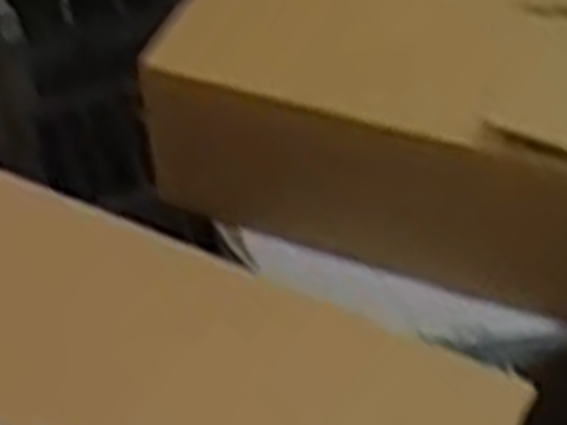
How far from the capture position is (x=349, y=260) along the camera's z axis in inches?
41.43

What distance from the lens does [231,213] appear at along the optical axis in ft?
3.445

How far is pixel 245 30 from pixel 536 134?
0.222 metres

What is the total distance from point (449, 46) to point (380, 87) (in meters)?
0.058

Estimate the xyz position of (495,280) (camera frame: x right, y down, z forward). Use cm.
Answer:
(15.1, 4.9, 100.2)

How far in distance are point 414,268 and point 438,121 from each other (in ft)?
0.485

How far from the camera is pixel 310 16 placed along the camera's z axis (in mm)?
991

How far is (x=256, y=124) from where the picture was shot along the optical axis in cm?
98.1

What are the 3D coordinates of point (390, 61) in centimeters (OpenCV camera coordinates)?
(7.4, -10.4, 96.1)

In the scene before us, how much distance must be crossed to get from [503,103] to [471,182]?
0.058 meters

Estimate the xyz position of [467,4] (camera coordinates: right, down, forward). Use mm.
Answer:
(132, -150, 1006)

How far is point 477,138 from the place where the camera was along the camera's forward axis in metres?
0.926

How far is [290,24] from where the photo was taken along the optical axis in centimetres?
98.8

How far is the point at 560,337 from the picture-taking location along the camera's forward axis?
0.997m

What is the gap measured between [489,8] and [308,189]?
0.183 m

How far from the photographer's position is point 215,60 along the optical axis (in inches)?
38.82

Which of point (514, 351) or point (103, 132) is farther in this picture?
point (103, 132)

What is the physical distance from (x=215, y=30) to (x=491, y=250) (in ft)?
0.827

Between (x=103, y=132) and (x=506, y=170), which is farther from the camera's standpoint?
(x=103, y=132)

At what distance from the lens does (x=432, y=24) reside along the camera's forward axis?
979mm

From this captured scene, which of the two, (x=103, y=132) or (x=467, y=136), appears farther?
(x=103, y=132)
